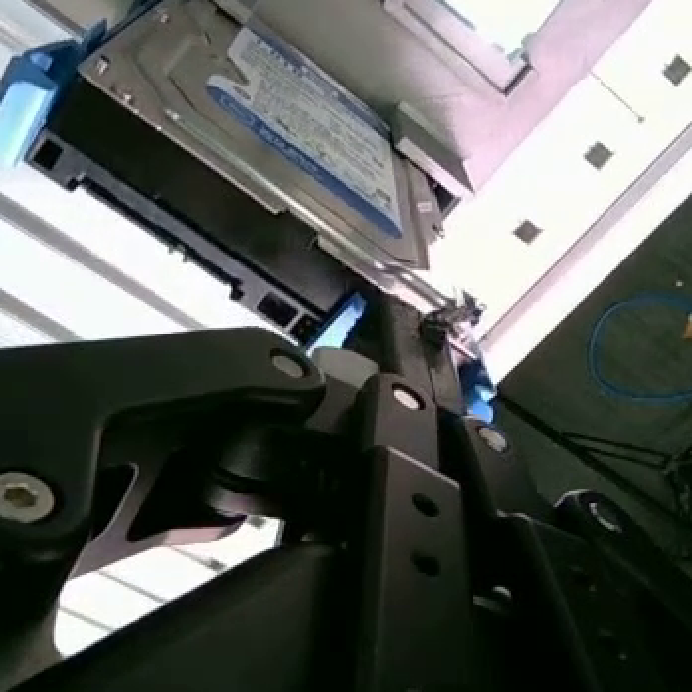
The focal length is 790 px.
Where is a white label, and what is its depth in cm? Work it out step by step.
Position in the image: (287, 100)
Endpoints: (229, 55), (396, 187)
Size in pixels = sqrt((396 - 229)^2 + (187 - 55)^2) = 213 px
Actual size ≈ 5.7 cm
Distance = focal length * actual size / size in pixels = 790 * 5.7 / 213 = 21.1 cm
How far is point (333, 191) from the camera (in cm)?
18.3
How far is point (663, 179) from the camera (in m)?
0.309
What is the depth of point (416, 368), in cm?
13.5
